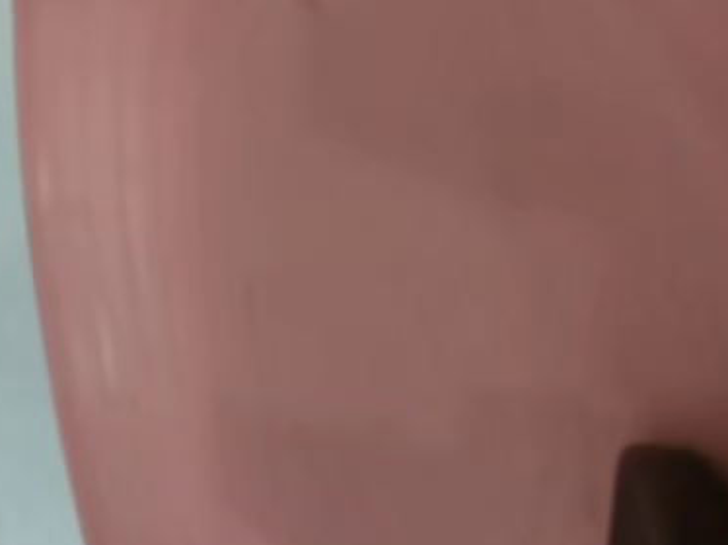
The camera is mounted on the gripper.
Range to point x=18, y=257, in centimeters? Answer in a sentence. It's about 35.5 centimeters away.
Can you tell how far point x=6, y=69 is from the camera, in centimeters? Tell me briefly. 34.7 centimeters, roughly.
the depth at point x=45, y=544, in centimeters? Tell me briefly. Around 36.7 centimeters.
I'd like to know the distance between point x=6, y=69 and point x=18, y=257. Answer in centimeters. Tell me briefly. About 5.7 centimeters.
